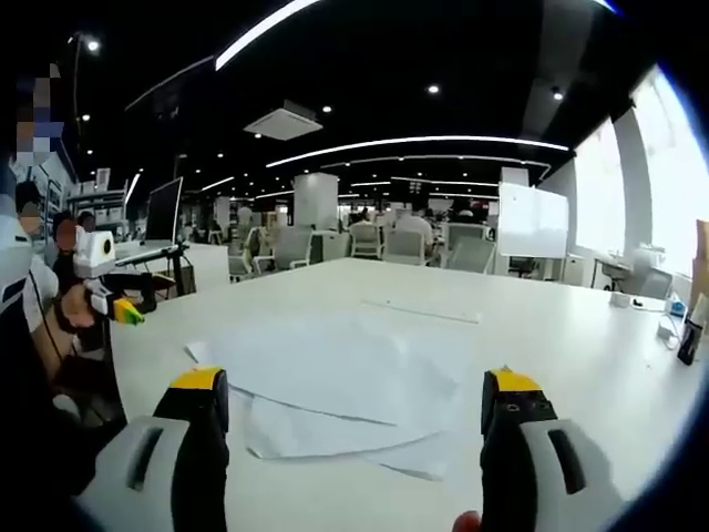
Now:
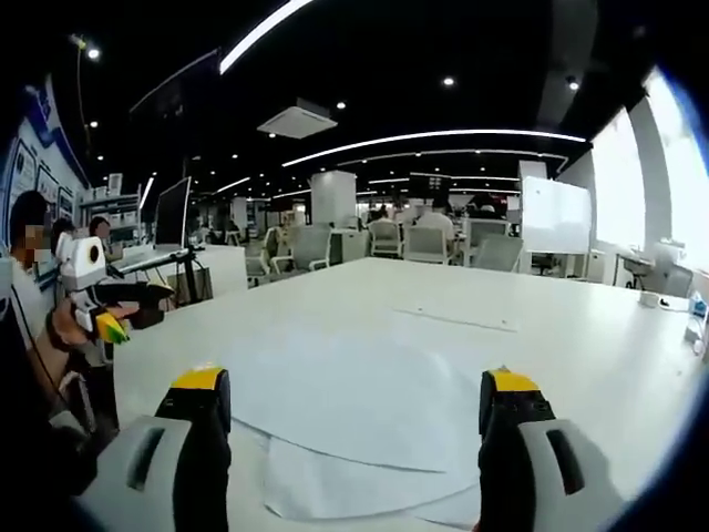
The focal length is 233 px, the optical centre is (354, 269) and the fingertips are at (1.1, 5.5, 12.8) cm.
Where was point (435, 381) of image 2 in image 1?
[405, 362]
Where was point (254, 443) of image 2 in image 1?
[238, 401]
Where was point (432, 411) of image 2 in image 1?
[396, 382]
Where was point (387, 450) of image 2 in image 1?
[352, 407]
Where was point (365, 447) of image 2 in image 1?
[332, 403]
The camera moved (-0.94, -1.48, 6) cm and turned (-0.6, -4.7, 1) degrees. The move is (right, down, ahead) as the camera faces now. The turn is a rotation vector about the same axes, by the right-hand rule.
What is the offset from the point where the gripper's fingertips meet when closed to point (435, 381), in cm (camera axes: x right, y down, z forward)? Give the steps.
In image 1: (405, 362)
Lens distortion: too large to triangulate
Depth by eye: about 27.0 cm
Right of the camera: about 10.7 cm
Down from the camera: about 14.9 cm
Offset = (right, down, depth) - fingertips = (10.7, 14.9, 27.0) - (1.1, 5.5, 12.8) = (9.6, 9.4, 14.2) cm
Would the fingertips close on that exact spot? no
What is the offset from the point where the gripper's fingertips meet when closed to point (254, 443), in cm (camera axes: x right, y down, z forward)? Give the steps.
In image 1: (238, 401)
Lens distortion: too large to triangulate
Depth by eye: about 16.8 cm
Right of the camera: about -10.1 cm
Down from the camera: about 17.5 cm
Offset = (right, down, depth) - fingertips = (-10.1, 17.5, 16.8) - (1.1, 5.5, 12.8) = (-11.2, 12.0, 4.0) cm
Would the fingertips close on that exact spot? no
